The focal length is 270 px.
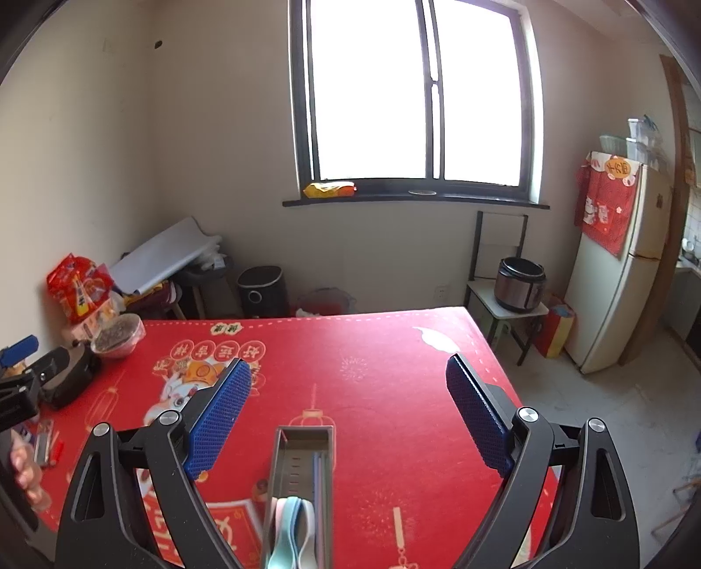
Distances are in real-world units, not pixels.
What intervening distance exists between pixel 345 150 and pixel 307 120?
10.10 inches

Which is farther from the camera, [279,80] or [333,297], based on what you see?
[333,297]

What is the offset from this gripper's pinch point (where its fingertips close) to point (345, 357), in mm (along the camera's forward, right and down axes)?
(481, 0, 116)

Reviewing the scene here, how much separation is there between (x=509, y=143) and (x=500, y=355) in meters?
1.327

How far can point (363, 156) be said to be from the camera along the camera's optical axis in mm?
1297

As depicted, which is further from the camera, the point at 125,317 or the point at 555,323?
the point at 555,323

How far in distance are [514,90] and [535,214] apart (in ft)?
2.633

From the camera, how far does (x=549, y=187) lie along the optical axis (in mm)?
1210

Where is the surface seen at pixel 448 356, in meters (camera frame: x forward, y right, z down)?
(0.584, 0.239, 0.152)

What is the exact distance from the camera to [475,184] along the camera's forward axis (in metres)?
1.368

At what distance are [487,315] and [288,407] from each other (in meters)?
1.254

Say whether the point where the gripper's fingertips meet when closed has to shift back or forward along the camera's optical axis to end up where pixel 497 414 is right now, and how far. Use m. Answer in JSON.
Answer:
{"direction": "back", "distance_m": 0.058}

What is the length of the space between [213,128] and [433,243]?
1.315 metres

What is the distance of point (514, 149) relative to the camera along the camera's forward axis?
1.257 metres

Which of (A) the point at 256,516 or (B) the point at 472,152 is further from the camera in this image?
(B) the point at 472,152

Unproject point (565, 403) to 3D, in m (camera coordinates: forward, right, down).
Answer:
(1.065, 1.259, 0.644)

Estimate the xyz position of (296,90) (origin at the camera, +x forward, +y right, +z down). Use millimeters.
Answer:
(1051, -239, -989)

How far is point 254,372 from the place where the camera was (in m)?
0.573

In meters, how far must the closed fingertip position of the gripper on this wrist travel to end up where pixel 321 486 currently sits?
0.340

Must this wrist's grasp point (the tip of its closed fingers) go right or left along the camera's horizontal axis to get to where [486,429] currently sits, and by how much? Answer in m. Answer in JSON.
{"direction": "right", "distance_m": 0.046}

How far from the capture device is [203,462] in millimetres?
65

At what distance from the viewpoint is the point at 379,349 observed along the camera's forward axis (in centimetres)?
62.7

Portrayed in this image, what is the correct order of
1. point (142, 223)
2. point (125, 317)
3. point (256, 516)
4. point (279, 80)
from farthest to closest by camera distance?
point (142, 223) → point (279, 80) → point (125, 317) → point (256, 516)

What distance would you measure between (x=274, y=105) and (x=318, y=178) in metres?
0.462

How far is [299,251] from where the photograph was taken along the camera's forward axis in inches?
55.05

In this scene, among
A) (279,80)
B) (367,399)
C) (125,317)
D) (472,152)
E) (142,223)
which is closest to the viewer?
(367,399)

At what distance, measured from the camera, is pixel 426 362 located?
57.6 cm
